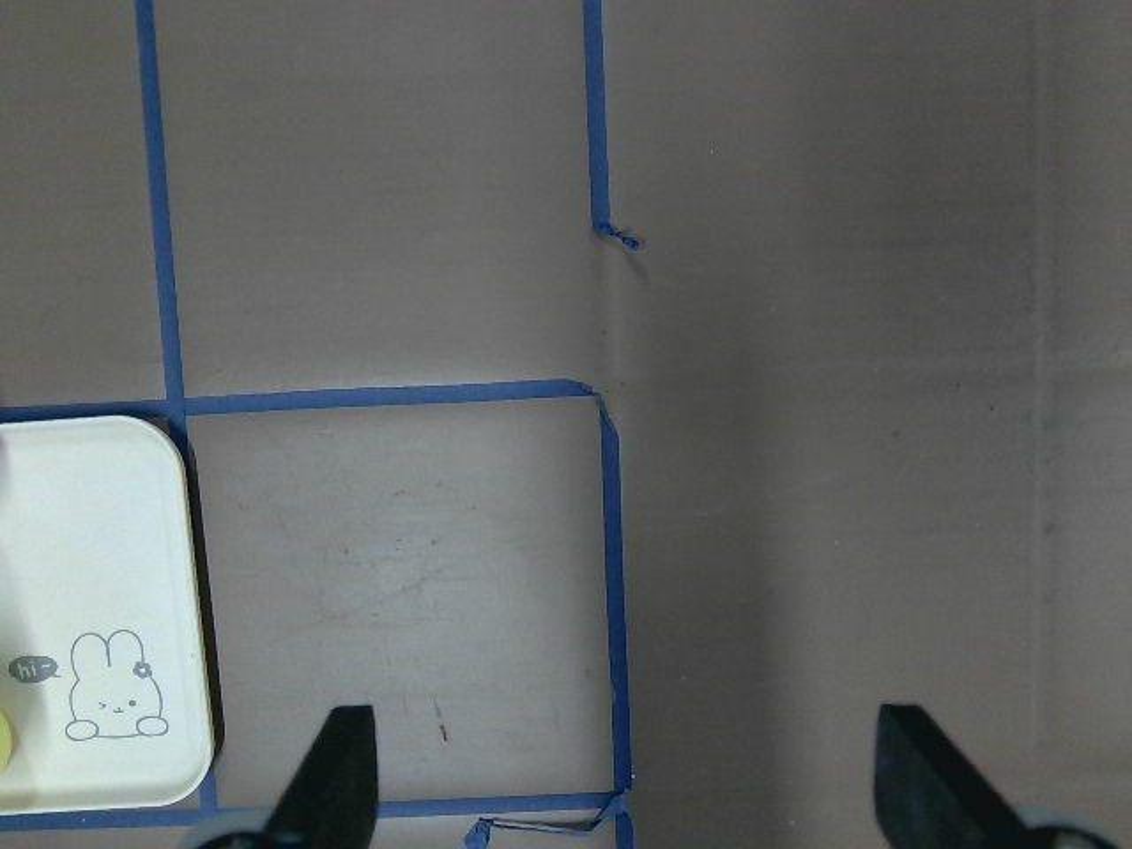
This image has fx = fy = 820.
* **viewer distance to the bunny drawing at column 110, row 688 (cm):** 47
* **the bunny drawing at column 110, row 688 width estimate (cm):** 5
